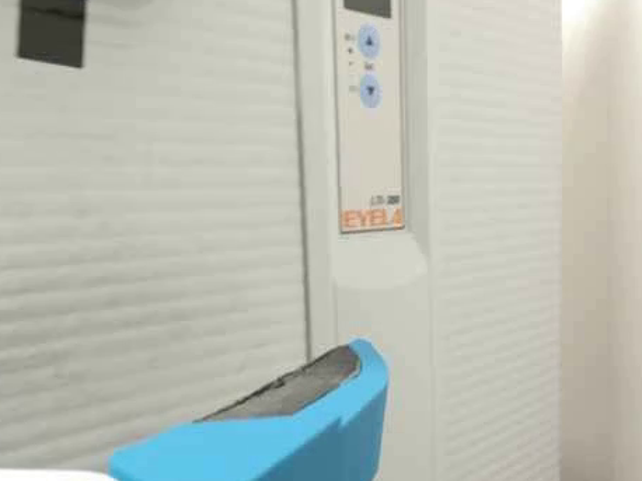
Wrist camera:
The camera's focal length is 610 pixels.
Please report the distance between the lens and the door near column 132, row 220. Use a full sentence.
The camera's distance to the door near column 132, row 220 comes out to 112mm.
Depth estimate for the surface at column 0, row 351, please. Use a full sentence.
The scene depth at the surface at column 0, row 351 is 98mm.
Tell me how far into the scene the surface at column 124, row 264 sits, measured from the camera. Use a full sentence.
The distance from the camera to the surface at column 124, row 264 is 111mm.
